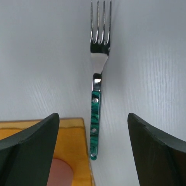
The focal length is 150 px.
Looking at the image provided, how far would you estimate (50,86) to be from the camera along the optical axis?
0.683ft

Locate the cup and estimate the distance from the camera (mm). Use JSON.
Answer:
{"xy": [60, 170], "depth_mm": 232}

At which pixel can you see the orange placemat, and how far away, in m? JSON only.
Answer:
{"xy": [67, 141], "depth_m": 0.235}

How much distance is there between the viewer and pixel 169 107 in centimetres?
19.4

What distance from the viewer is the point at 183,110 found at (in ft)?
0.630

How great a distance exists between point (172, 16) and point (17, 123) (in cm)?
25.5

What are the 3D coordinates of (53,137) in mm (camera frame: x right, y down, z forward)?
(-33, 37, 128)

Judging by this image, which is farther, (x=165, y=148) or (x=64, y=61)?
(x=64, y=61)

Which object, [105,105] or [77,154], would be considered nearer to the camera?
[105,105]

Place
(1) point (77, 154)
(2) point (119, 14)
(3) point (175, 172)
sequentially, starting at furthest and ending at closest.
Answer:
(1) point (77, 154)
(2) point (119, 14)
(3) point (175, 172)

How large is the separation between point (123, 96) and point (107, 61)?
5.0 cm

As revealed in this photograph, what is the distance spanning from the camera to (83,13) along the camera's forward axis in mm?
171

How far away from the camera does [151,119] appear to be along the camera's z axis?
20.3cm

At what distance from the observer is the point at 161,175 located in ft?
0.239

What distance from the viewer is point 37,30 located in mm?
185

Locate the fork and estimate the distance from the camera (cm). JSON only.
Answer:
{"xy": [96, 116], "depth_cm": 20.6}

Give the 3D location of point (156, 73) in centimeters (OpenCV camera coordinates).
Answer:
(7.7, -2.3, 18.2)

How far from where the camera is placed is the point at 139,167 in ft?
0.357

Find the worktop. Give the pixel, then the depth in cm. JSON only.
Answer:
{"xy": [166, 58], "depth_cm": 17.4}

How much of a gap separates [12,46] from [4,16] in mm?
35

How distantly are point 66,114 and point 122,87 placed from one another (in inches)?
3.55
